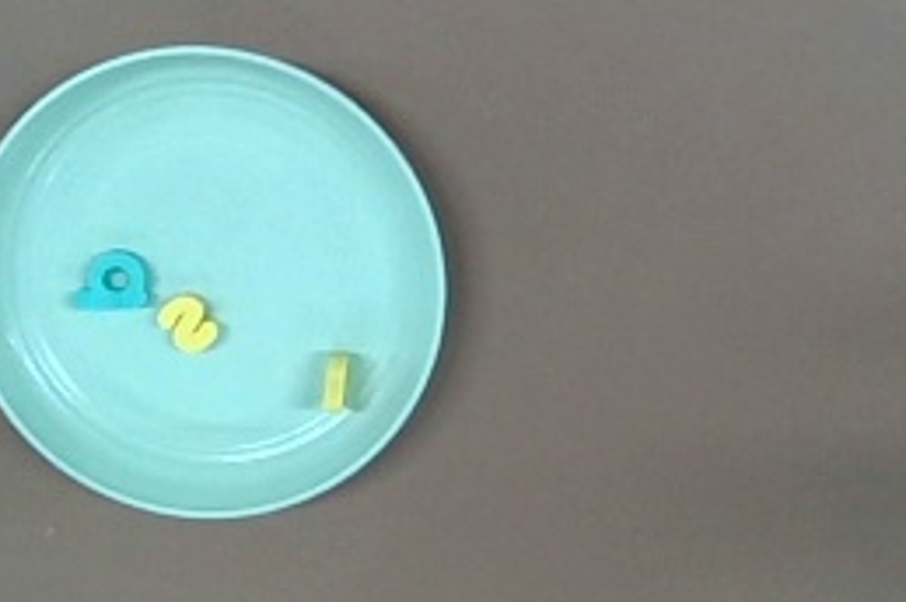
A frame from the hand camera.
Do you know how wide the blue plate seen at (225,180) is, in mm? Leave out the unit.
199
How far into the scene is the blue plate seen at (225,180), counting from the camera, in mm? Leave out the unit.
563
